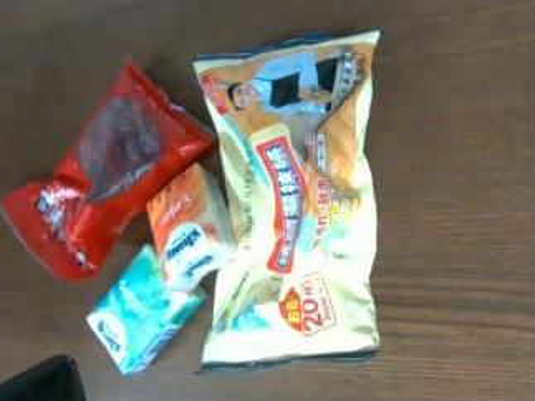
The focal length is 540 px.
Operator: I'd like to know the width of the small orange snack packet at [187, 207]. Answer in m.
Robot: 0.051
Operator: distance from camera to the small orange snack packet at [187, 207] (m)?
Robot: 0.350
